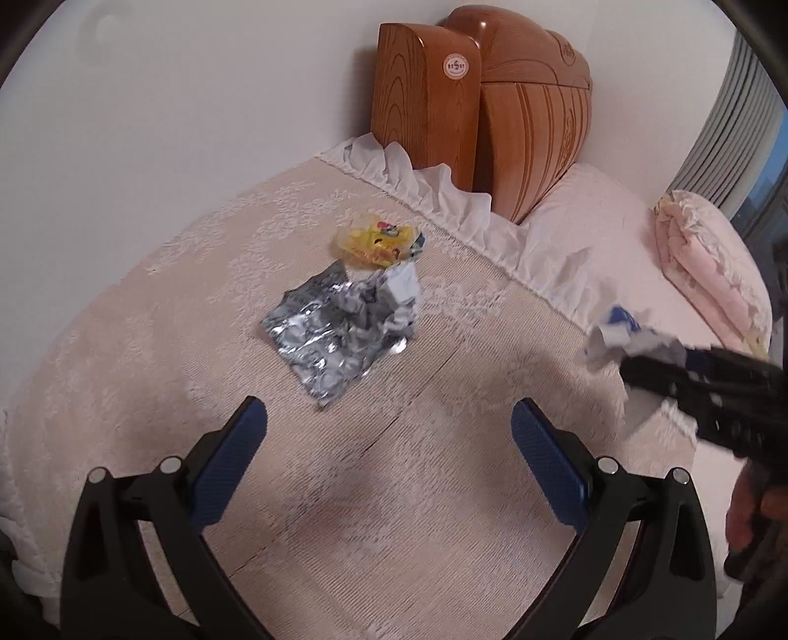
Question: is the wooden headboard near x=488, y=94 left or right of the silver wrapper in this picture?
A. left B. right
Answer: B

Question: Does the silver wrapper measure narrower than 3 centimeters?
A. Yes B. No
Answer: B

Question: in the picture, is the silver wrapper down or up relative to the wooden headboard near x=488, y=94?
A. up B. down
Answer: B

Question: Relative to the wooden headboard near x=488, y=94, is the silver wrapper closer to or farther from the camera?
A. closer B. farther
Answer: A

